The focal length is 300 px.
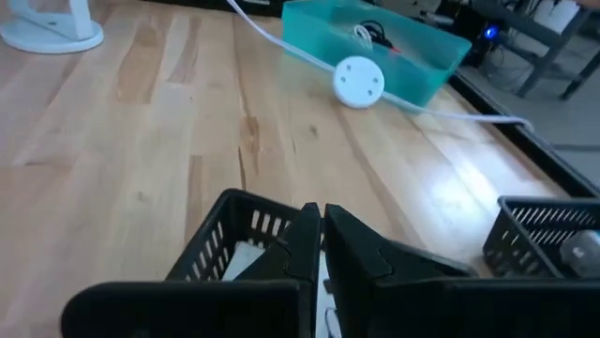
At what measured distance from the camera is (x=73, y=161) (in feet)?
0.799

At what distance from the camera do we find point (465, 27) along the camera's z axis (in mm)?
3143

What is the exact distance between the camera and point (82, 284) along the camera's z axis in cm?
17.8

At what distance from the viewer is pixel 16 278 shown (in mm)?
174

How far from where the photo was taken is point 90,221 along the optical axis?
0.209 m

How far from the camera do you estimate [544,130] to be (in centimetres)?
244.3

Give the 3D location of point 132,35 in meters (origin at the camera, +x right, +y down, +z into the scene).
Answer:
(-0.234, -0.187, 0.427)

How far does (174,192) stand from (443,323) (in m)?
0.234

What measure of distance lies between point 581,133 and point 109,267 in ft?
11.095

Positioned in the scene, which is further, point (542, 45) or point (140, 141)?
point (542, 45)

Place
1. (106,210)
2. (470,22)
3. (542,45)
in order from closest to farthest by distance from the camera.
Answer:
(106,210) < (542,45) < (470,22)

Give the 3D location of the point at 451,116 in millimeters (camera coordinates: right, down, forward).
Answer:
(202, -68, 404)

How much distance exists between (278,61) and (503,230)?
1.168 ft

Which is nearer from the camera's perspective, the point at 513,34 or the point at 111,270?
the point at 111,270

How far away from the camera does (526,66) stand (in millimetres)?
3094

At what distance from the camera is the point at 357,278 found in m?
0.068

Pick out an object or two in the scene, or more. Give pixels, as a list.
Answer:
- black coiled cable [368, 35]

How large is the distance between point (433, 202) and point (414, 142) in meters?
0.095
